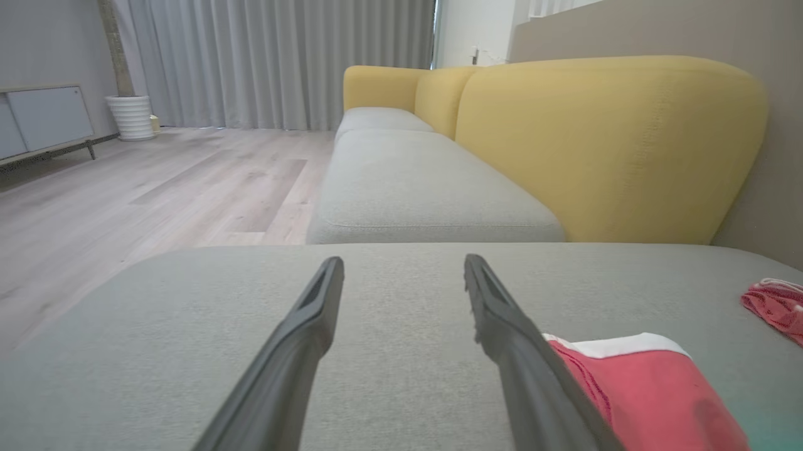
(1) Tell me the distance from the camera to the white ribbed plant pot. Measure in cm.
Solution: 258.9
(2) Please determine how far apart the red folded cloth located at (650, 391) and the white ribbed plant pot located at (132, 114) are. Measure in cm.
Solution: 367.7
